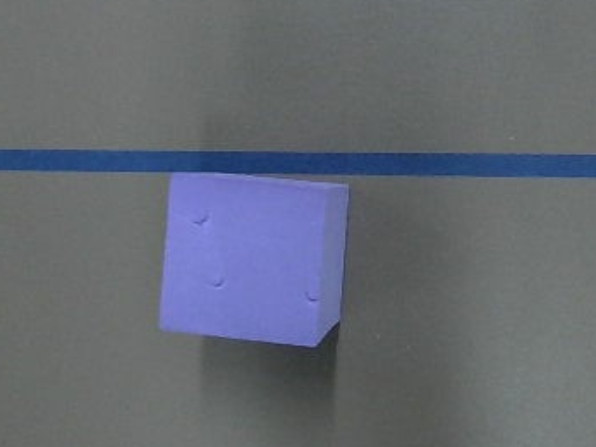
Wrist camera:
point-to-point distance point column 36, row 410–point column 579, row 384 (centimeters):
25.0
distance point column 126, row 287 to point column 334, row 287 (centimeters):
10.5
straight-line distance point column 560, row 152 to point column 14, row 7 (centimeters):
26.1
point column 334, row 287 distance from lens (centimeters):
33.2
